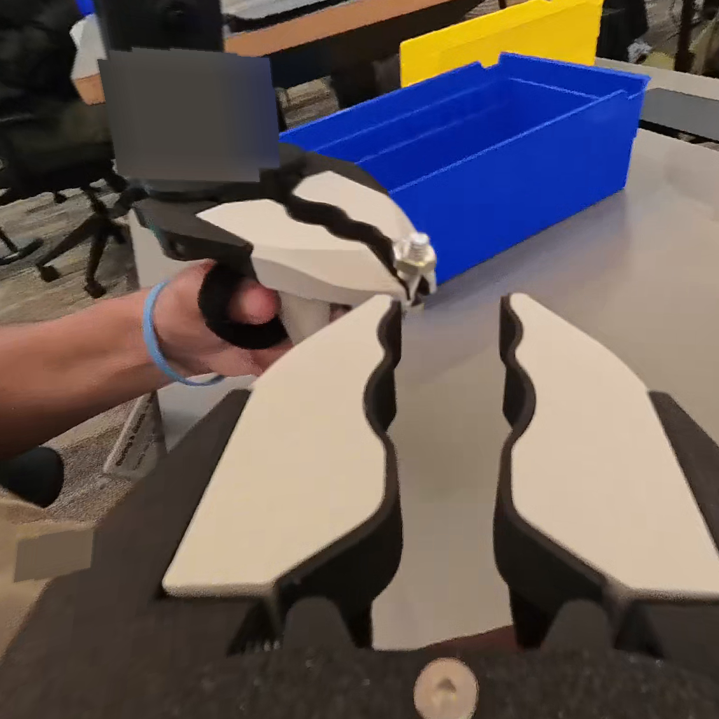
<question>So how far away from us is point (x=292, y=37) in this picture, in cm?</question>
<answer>Somewhere near 72.2 centimeters.</answer>
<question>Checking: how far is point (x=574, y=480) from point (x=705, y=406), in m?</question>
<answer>It comes to 0.264 meters.</answer>
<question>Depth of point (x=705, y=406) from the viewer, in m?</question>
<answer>Around 0.270 meters.</answer>
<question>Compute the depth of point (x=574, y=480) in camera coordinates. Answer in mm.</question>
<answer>Roughly 72 millimeters.</answer>
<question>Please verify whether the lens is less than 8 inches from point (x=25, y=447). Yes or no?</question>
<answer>No.</answer>
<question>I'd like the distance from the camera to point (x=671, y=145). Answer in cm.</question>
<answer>Point (x=671, y=145) sits about 49.9 centimeters away.</answer>
